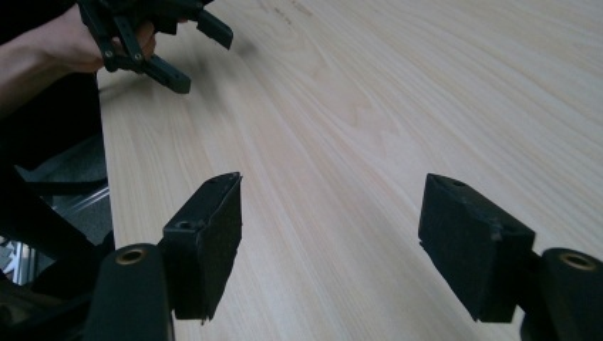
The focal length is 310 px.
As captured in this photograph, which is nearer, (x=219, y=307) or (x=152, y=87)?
(x=219, y=307)

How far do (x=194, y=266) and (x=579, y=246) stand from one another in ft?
0.702

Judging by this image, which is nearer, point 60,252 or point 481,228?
point 481,228

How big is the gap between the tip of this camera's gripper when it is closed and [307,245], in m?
0.121

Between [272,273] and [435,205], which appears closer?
[435,205]

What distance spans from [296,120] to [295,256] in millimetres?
129

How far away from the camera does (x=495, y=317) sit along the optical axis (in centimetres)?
7.3

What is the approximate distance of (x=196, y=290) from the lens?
2.75 inches

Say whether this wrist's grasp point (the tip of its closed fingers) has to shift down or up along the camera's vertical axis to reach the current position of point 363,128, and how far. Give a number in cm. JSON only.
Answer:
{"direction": "up", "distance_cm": 4.2}

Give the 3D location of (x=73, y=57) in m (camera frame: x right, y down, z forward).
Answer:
(-0.242, -0.120, 0.325)

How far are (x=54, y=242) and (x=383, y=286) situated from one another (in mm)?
553

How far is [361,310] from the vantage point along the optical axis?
0.191m

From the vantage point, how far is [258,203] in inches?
9.99

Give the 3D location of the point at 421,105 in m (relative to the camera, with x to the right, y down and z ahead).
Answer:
(0.101, -0.054, 0.258)

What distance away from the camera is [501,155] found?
21.7 cm

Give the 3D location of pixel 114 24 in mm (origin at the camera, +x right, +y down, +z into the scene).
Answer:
(-174, -136, 287)

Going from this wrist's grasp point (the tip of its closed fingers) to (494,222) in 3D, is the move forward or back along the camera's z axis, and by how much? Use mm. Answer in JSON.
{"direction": "back", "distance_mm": 42}

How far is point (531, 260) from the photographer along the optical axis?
68 mm

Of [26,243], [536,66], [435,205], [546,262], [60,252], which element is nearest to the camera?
[546,262]

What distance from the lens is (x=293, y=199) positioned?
246 millimetres

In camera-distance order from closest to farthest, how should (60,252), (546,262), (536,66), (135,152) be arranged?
(546,262)
(536,66)
(135,152)
(60,252)

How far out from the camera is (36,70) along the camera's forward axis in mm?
333

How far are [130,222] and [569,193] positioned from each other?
33.8 centimetres

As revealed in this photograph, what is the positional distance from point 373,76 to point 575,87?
152mm

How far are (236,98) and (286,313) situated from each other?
0.223m

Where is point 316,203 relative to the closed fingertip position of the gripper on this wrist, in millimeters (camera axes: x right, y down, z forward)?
(3, 19, 126)

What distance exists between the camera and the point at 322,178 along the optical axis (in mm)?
249
